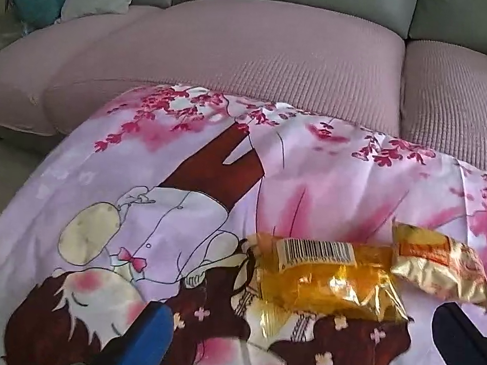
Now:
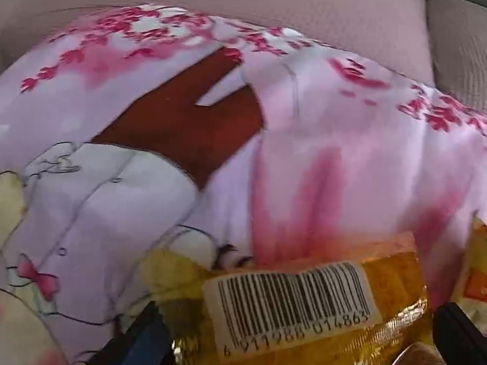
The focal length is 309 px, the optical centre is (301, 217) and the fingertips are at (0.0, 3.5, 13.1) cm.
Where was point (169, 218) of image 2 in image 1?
[212, 226]
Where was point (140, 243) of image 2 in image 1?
[196, 239]
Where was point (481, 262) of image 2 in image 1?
[405, 238]
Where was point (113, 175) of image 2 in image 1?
[178, 205]
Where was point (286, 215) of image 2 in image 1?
[276, 223]
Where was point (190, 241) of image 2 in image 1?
[223, 238]
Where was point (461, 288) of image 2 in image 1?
[396, 253]
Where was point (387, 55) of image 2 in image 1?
[357, 111]
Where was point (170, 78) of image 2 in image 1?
[204, 146]
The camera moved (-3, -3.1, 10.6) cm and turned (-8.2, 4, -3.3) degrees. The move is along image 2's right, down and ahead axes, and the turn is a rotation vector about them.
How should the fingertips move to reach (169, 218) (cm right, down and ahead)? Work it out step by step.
In image 1: (212, 226)
Lens distortion: small
Corrected for the turn = (212, 226) rotated by (8.2, -4, 3.3) degrees = (188, 175)
Shift in y = 175 - 218 = -43 px
Pixels from centre = 175 - 217 = -42 px
Depth = (focal length · move down - pixels from centre · move ahead) / shift = (309 · (-3.1) - (-42) · 10.6) / (-43) = (-957.9 - (-445.2)) / (-43) = -512.7 / (-43) = 11.9 cm
Right of the camera ≈ -5.4 cm
Down from the camera ≈ 0.0 cm
From the fingertips = (right, down, depth) - fingertips = (-5.4, 0.0, 11.9) - (0.0, 3.5, 13.1) = (-5.4, -3.5, -1.2) cm
Is that point where the fingertips would close? no
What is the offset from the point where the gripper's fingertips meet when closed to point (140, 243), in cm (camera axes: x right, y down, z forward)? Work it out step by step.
In image 1: (196, 239)
Lens distortion: large, but it has little effect on this depth
Corrected for the turn = (196, 239) rotated by (8.2, -4, 3.3) degrees = (171, 188)
Shift in y = 188 - 243 = -55 px
Pixels from centre = 188 - 217 = -29 px
Depth = (focal length · move down - pixels from centre · move ahead) / shift = (309 · (-3.1) - (-29) · 10.6) / (-55) = (-957.9 - (-307.4)) / (-55) = -650.5 / (-55) = 11.8 cm
Right of the camera ≈ -6.8 cm
Down from the camera ≈ 1.1 cm
From the fingertips = (right, down, depth) - fingertips = (-6.8, 1.1, 11.8) - (0.0, 3.5, 13.1) = (-6.8, -2.4, -1.3) cm
Is that point where the fingertips would close? no
